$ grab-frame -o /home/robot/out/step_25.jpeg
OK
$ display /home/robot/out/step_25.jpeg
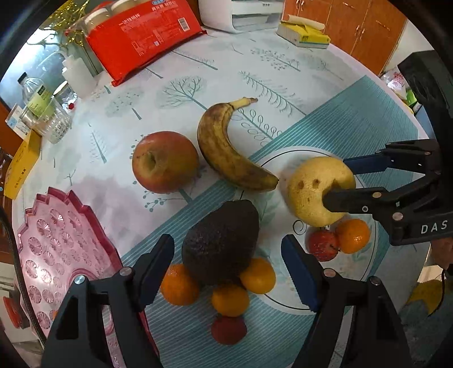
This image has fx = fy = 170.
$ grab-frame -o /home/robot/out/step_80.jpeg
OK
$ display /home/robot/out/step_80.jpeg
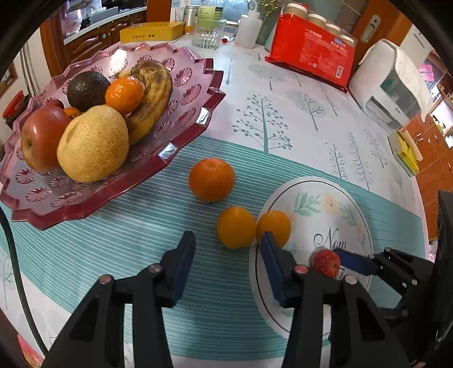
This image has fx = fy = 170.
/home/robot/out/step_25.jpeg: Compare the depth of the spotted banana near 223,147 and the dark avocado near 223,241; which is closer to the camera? dark avocado
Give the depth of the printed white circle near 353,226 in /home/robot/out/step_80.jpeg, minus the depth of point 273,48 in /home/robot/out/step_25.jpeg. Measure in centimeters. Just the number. -11.7
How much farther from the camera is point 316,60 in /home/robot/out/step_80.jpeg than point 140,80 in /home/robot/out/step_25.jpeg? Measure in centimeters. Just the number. 4.4
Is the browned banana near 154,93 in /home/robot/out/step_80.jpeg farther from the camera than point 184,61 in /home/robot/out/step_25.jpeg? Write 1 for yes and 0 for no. 0
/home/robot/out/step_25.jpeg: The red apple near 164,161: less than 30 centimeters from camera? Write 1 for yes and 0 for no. 1
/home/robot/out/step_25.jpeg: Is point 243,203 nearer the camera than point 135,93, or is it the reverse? point 243,203
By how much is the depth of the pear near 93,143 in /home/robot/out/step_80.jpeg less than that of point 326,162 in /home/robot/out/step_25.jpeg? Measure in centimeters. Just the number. 4.8
